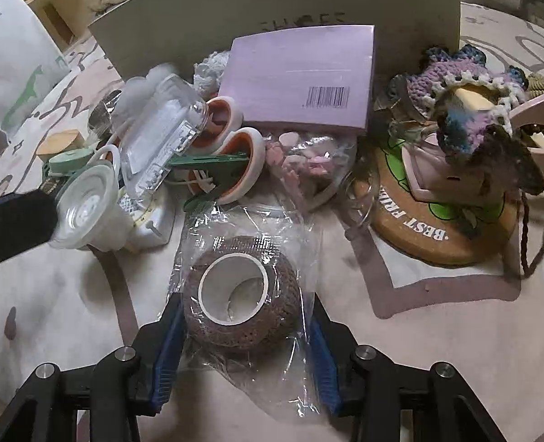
<question>What's the z-distance of the spot at pixel <367, 366> from the camera?</question>
<answer>I'd say 7.0 centimetres.</answer>
<question>the spot at pixel <399, 232> vs the spot at pixel <311, 342>, which is further away</question>
<answer>The spot at pixel <399, 232>.</answer>
<question>Could you figure out which of the spot at pixel <127, 178> and the spot at pixel <114, 352> is farther away?</question>
<answer>The spot at pixel <127, 178> is further.</answer>
<question>Please determine whether the spot at pixel <139, 370> is closer to the camera than the spot at pixel <190, 426>. Yes or no?</question>
<answer>Yes.</answer>
<question>What's the length of the vector from the spot at pixel <190, 426> to the spot at pixel <311, 342>?</question>
<answer>It comes to 6.4 centimetres.</answer>
